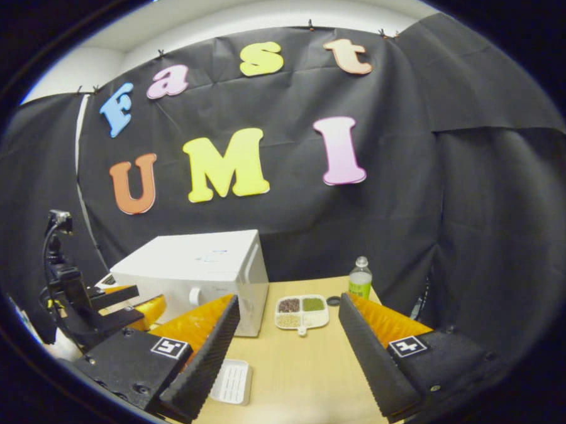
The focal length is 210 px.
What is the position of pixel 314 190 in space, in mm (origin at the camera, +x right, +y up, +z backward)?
(118, 95, -753)

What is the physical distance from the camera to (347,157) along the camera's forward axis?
71.1cm

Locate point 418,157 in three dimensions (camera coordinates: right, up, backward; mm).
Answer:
(543, 253, -651)

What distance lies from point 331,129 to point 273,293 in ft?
2.352

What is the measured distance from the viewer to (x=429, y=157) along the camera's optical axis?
0.633 meters

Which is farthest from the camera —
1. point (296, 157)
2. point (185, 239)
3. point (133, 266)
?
point (296, 157)

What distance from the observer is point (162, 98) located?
0.675m

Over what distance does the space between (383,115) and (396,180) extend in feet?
1.009

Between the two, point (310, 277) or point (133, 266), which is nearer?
point (133, 266)

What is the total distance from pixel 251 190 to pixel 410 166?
65.0cm

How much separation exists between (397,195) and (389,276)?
0.410m

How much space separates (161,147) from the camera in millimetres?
733

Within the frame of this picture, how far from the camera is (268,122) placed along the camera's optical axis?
0.733 meters

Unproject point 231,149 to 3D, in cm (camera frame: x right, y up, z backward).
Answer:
(-20.6, 28.9, -76.3)

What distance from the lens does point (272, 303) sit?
1.936 ft

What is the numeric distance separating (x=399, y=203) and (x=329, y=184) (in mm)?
299

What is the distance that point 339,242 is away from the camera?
0.790 m

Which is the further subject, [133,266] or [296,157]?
[296,157]

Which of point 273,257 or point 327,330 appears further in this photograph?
point 273,257

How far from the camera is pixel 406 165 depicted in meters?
0.673

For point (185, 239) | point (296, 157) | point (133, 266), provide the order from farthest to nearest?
point (296, 157) > point (185, 239) > point (133, 266)

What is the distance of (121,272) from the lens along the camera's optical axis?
0.394 metres

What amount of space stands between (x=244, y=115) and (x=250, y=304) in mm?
762
